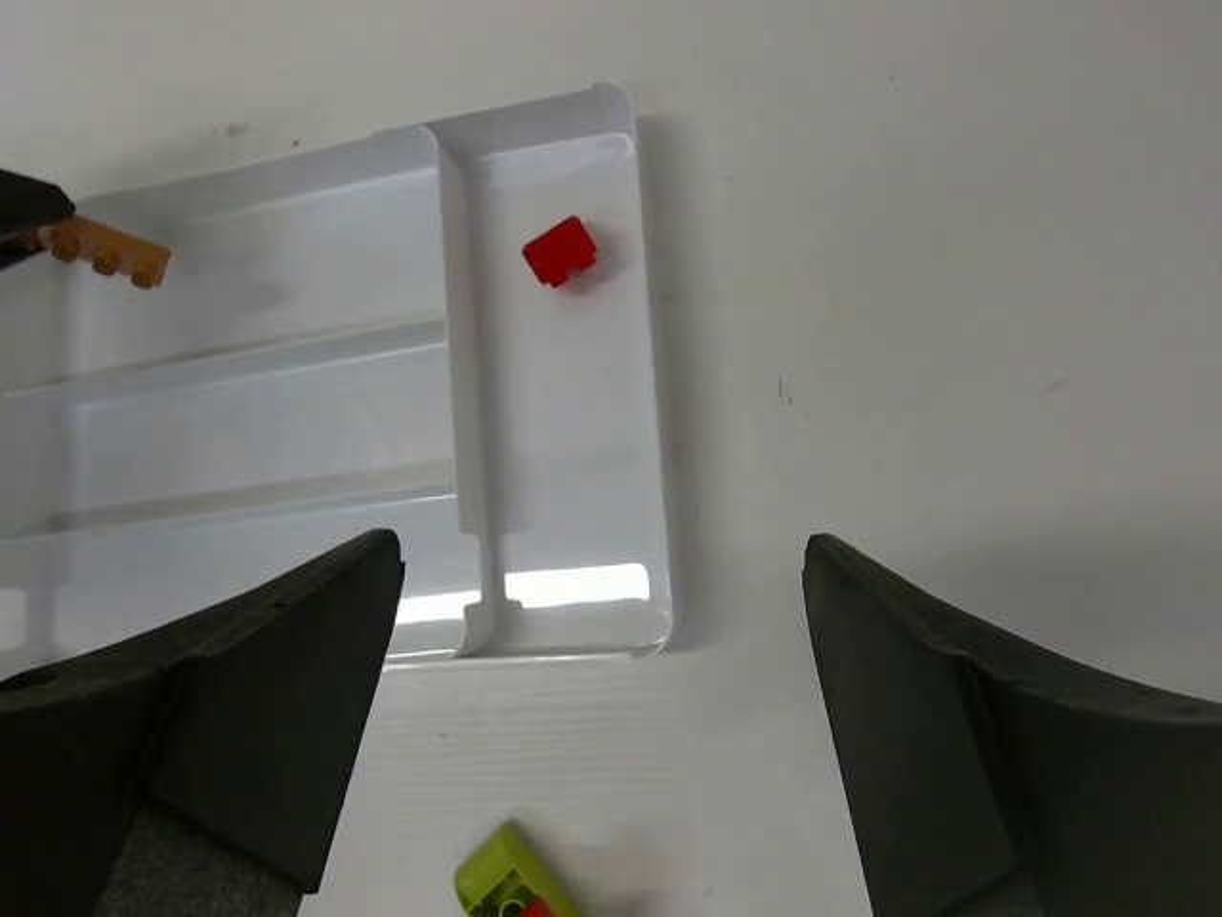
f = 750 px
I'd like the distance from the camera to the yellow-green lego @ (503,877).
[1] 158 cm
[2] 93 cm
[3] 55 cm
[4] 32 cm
4
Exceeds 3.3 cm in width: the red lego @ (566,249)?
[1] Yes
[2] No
2
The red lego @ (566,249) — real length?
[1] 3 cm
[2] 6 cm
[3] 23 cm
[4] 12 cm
1
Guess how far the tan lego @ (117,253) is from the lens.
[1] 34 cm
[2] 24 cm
1
